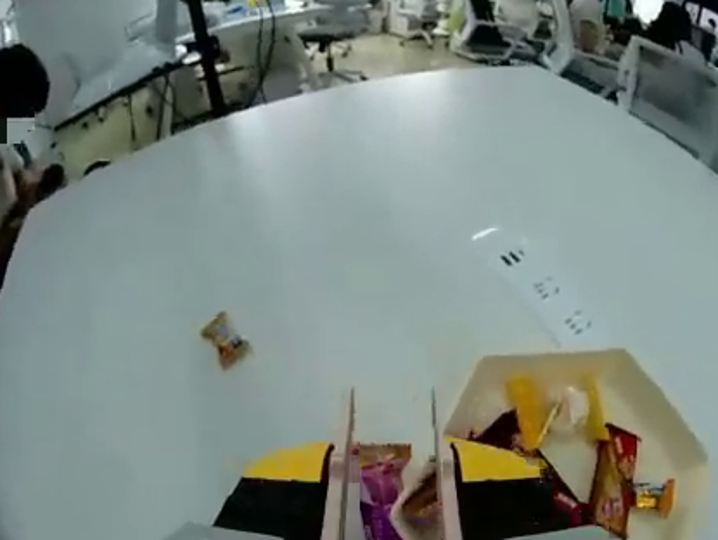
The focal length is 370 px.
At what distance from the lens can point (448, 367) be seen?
247 millimetres

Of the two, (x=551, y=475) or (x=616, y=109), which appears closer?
(x=551, y=475)

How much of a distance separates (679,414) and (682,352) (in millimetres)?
99

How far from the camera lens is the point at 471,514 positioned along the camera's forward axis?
65 millimetres

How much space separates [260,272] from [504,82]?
647 millimetres

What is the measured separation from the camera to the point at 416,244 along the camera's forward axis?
33.1 centimetres

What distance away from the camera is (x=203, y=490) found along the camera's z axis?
0.193m

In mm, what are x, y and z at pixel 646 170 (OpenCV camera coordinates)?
(443, -159, 425)

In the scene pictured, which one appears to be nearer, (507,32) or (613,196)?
(613,196)

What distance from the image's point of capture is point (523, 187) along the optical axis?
38.7cm

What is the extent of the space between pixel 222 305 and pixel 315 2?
2.828 meters

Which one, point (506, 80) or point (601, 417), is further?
point (506, 80)

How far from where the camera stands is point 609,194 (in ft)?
1.244

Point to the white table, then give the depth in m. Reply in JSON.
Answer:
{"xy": [336, 279], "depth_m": 0.308}

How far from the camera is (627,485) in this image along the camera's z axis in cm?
15.1

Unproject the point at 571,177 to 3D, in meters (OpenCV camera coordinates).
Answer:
(0.273, -0.122, 0.405)

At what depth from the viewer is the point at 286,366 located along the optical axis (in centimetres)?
25.6

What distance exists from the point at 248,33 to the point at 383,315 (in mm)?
1912
